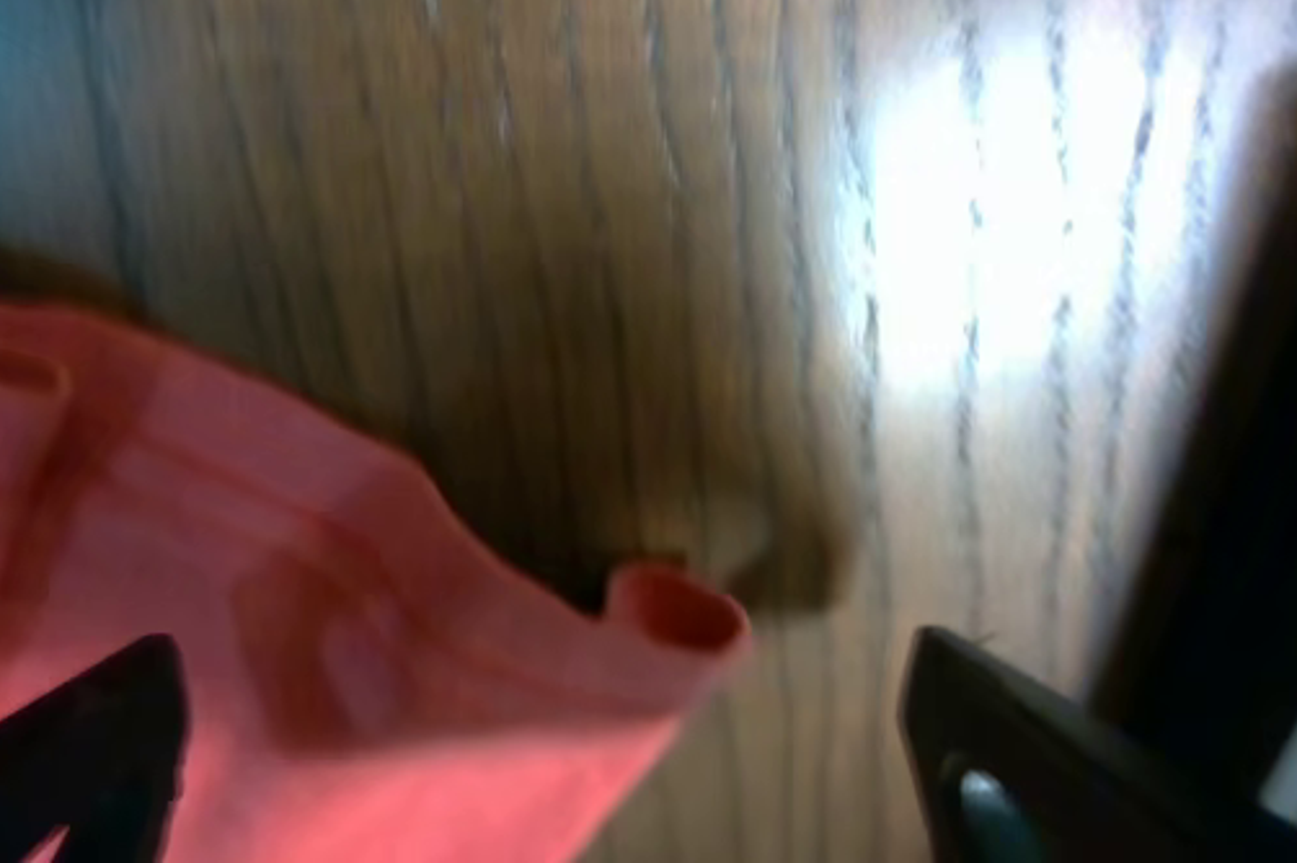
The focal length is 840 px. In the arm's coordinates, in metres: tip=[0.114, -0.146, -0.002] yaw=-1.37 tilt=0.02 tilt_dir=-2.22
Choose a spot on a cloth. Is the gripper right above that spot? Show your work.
Cloth: pixel (19, 489)
Going straight down, the gripper lands at: (535, 702)
Gap right in the image ≈ -0.056 m
Gap up in the image ≈ 0.025 m
Image right, in the arm's axes = (cos(yaw), sin(yaw)) = (cos(-1.37), sin(-1.37)) = (0.199, -0.980)
Image up, in the arm's axes = (-sin(yaw), cos(yaw)) = (0.980, 0.199)
Move = gap right · image right + gap up · image up = -0.056 · (0.199, -0.980) + 0.025 · (0.980, 0.199) = (0.013, 0.060) m
Goal = tip + move = (0.114, -0.146) + (0.013, 0.060) = (0.127, -0.086) m
Length of the move = √(0.013² + 0.060²) = 0.061 m
Lined up (within 0.02 m)? 0.061 ≥ 0.02, so no
